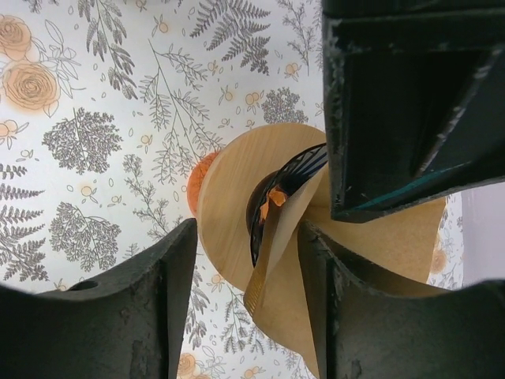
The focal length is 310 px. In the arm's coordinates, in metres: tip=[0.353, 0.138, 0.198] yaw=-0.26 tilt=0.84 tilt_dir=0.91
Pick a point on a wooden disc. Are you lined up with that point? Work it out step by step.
Wooden disc: at (260, 151)
Spot straight below the gripper: (218, 211)
Offset right in the picture ≈ 0.029 m
Offset up in the picture ≈ 0.036 m
Picture right, in the arm's axes = (cos(yaw), sin(yaw)) = (cos(-0.26), sin(-0.26)) = (0.966, -0.257)
Picture up, in the arm's axes = (-sin(yaw), cos(yaw)) = (0.257, 0.966)
Move = offset right · picture right + offset up · picture up = 0.029 · (0.966, -0.257) + 0.036 · (0.257, 0.966) = (0.037, 0.027) m
New position = tip + move = (0.353, 0.138) + (0.037, 0.027) = (0.390, 0.165) m
Length of the move = √(0.037² + 0.027²) = 0.046 m
Lined up (within 0.02 m)? 0.046 ≥ 0.02, so no
